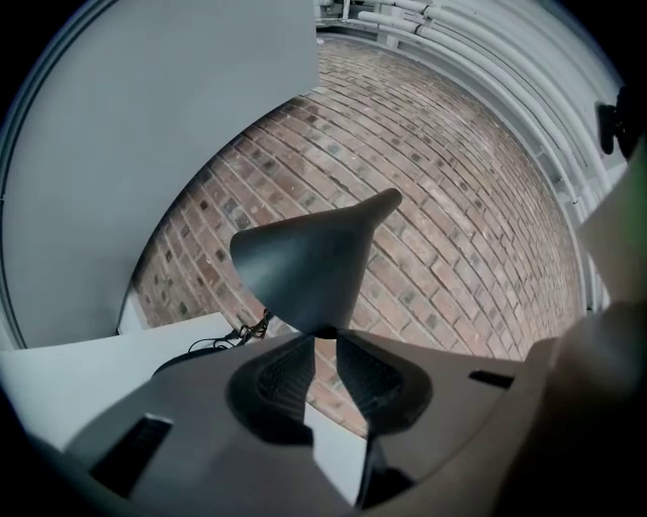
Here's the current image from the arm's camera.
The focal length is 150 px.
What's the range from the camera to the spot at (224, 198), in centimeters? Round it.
about 40 centimeters
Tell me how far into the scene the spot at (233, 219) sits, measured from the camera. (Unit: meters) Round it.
about 0.39 meters
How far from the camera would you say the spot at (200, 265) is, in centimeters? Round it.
about 38 centimeters
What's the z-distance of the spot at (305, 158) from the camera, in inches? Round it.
about 16 inches
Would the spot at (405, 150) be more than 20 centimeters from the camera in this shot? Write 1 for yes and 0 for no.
1
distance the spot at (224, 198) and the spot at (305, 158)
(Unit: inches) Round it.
about 11 inches
